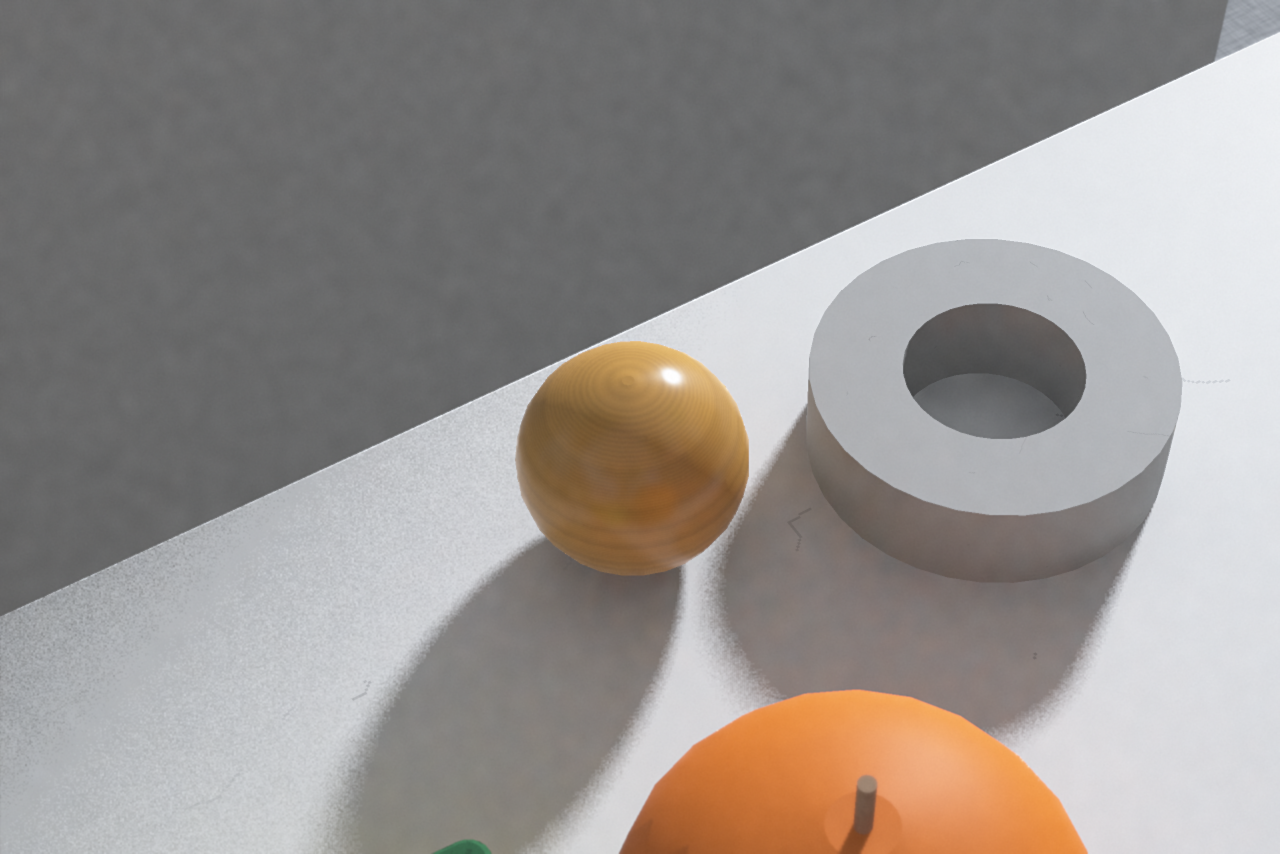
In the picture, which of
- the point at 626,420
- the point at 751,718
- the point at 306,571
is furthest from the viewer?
the point at 306,571

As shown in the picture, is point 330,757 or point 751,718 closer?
point 751,718

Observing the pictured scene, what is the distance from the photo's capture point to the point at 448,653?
0.359 metres

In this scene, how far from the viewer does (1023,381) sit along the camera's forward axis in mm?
394

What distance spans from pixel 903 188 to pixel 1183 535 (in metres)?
0.593

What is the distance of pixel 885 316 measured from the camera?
38.0cm

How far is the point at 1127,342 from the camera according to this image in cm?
37.4

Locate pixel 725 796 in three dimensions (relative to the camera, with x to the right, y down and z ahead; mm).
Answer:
(11, 48, 273)

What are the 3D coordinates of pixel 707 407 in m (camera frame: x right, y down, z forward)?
(0.011, -0.003, 0.347)

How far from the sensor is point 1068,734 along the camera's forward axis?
1.132ft

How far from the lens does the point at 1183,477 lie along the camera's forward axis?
1.242 feet

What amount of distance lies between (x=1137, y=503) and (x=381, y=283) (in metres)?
0.491

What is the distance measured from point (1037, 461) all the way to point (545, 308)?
53.0 cm

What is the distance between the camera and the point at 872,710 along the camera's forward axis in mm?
282

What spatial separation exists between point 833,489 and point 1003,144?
0.624 m

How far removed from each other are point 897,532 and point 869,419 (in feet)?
0.066

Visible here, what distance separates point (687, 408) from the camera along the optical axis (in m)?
0.344

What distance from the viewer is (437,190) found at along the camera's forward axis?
795 millimetres

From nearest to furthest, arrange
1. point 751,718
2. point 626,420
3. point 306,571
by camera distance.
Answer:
point 751,718 → point 626,420 → point 306,571

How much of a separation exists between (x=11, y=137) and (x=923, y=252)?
38.9 centimetres

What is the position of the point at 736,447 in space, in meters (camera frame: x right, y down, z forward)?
(0.016, 0.003, 0.350)

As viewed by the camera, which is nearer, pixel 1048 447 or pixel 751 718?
pixel 751 718
